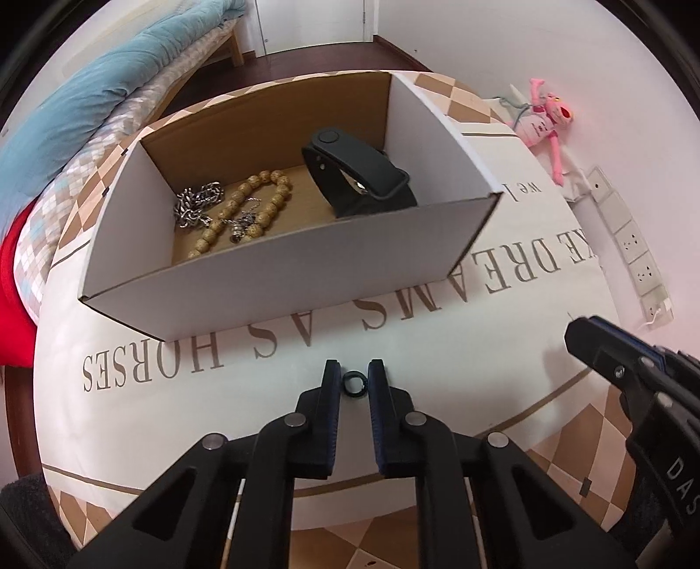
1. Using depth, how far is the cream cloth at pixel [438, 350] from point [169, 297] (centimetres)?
13.0
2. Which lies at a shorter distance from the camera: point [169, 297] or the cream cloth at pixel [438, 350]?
point [169, 297]
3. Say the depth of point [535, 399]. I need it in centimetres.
12.1
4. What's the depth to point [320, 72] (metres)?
1.139
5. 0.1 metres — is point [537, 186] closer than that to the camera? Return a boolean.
False
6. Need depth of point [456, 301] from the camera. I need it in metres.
0.145
